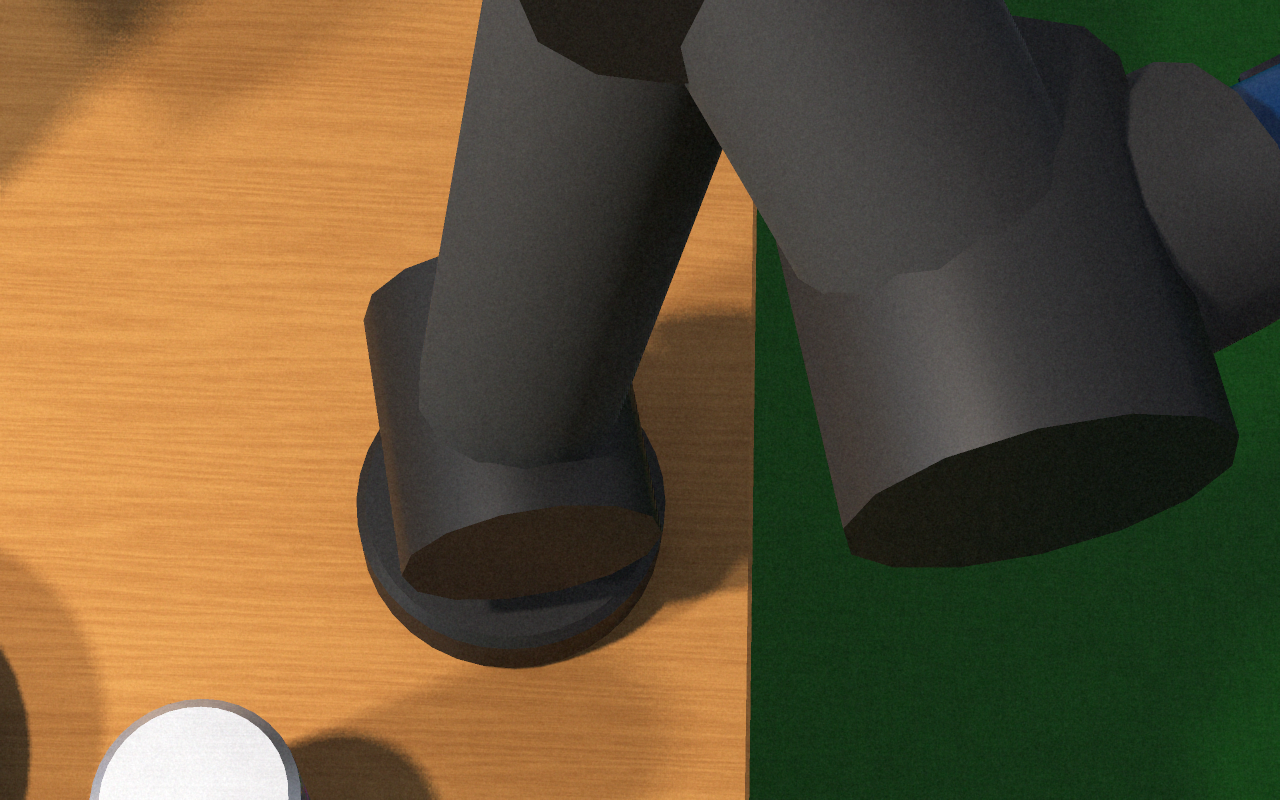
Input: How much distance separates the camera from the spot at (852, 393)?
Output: 50.3 cm
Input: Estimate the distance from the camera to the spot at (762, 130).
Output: 48.8 cm
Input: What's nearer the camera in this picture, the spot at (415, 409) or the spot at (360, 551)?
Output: the spot at (415, 409)
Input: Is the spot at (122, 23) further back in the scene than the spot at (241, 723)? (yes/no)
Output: yes
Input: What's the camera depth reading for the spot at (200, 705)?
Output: 76.7 cm
